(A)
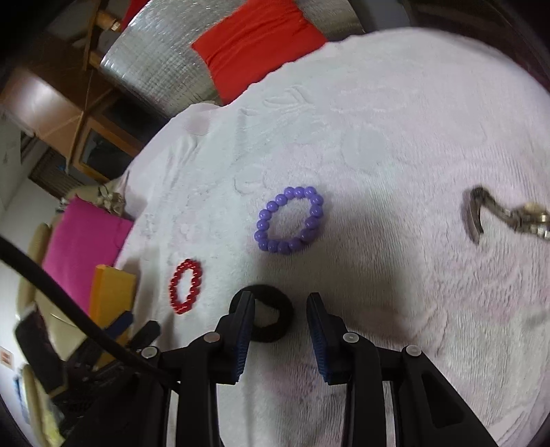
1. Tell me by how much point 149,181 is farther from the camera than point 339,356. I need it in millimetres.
460
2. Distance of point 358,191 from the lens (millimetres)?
140
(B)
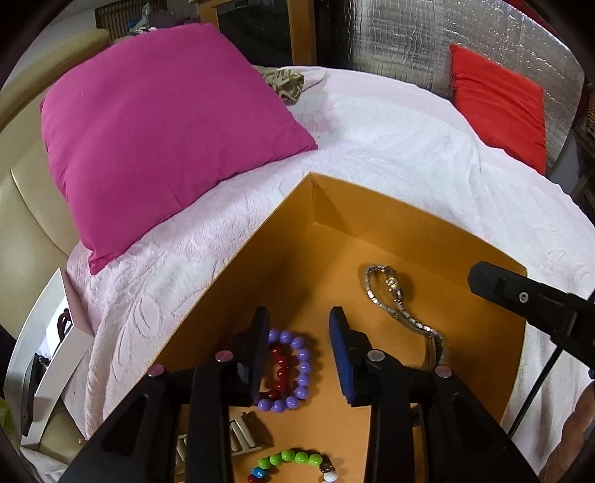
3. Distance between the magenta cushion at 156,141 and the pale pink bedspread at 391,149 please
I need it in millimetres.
352
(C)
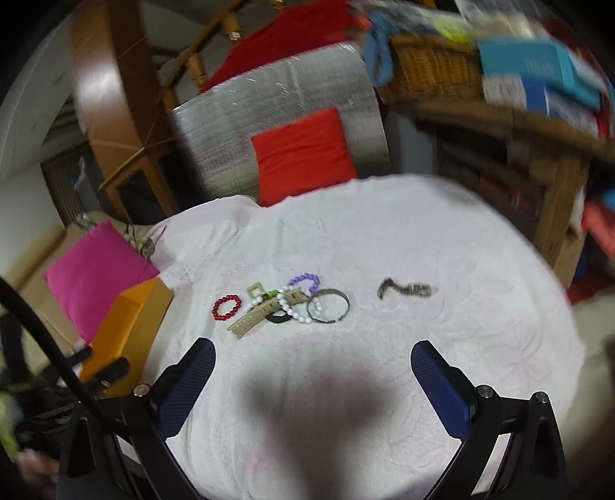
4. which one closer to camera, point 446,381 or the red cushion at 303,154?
point 446,381
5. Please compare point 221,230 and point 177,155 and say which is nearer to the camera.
point 221,230
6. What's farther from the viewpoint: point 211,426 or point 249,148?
point 249,148
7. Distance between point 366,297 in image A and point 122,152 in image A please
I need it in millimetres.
1117
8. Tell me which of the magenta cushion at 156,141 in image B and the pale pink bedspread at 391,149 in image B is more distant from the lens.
pale pink bedspread
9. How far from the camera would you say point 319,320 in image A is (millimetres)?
92
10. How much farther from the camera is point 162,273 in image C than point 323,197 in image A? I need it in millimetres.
475
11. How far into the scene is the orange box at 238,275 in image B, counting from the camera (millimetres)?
151
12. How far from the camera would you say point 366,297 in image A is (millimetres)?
110
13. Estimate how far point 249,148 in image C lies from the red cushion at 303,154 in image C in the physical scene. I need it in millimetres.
327
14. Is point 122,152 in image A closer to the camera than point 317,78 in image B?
no
